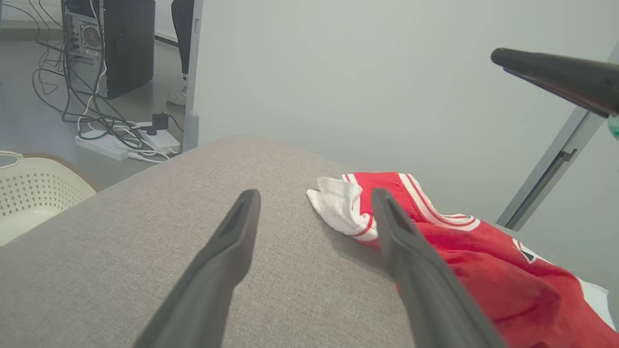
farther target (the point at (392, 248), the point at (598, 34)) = point at (598, 34)
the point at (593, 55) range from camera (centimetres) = 54.7
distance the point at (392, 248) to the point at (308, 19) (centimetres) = 71.8
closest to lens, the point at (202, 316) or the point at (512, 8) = point at (202, 316)
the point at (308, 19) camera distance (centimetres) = 67.6
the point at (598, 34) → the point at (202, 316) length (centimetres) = 84.6
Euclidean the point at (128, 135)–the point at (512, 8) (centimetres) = 129.5
